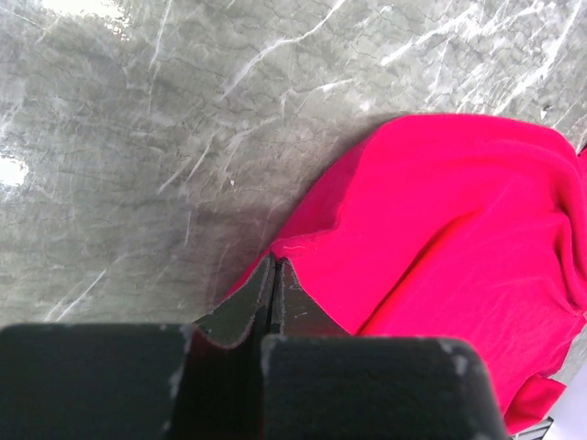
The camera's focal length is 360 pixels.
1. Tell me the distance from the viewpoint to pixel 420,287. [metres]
0.318 m
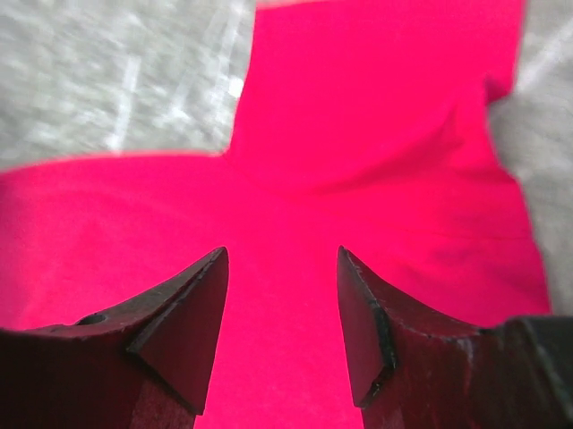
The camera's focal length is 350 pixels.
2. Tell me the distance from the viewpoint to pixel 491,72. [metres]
0.202 m
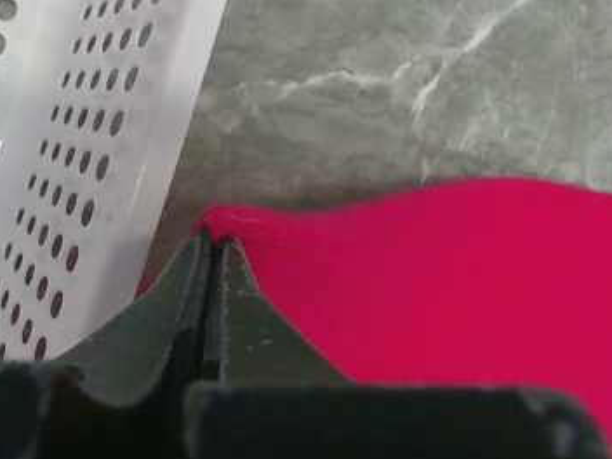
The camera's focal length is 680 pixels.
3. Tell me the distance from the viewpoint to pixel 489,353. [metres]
0.302 m
